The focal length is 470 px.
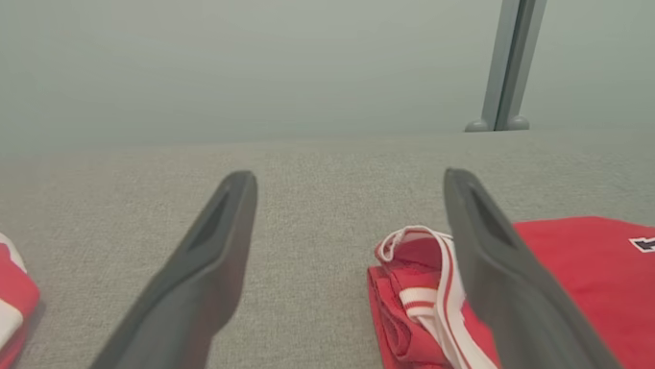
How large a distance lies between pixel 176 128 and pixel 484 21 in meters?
0.498

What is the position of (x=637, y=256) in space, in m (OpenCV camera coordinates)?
(0.169, 0.039, 0.248)

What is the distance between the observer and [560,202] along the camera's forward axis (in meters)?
0.353

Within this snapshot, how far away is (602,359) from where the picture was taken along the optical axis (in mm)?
62

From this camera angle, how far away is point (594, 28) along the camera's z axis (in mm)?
705

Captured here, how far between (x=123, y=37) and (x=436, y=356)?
0.612 meters

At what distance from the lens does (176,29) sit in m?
0.651

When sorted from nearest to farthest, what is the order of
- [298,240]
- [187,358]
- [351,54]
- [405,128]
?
[187,358], [298,240], [351,54], [405,128]

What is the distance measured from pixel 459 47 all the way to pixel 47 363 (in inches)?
25.42

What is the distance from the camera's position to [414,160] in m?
0.419

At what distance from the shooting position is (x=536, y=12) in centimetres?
68.6

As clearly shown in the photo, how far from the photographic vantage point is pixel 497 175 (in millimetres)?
389

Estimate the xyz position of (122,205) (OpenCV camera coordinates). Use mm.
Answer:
(-156, 15, 369)

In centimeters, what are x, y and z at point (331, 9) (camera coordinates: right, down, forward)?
(0.6, -25.0, 65.6)

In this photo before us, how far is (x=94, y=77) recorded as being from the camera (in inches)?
26.61

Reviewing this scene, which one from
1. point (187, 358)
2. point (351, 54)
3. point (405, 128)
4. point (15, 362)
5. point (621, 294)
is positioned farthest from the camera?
point (405, 128)

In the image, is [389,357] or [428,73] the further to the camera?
[428,73]

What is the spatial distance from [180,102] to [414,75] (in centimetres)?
35.9

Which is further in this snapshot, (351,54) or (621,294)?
(351,54)

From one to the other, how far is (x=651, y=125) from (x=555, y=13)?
30.8 centimetres

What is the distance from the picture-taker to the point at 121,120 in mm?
717

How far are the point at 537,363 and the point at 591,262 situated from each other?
0.212 meters

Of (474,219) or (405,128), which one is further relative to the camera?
(405,128)
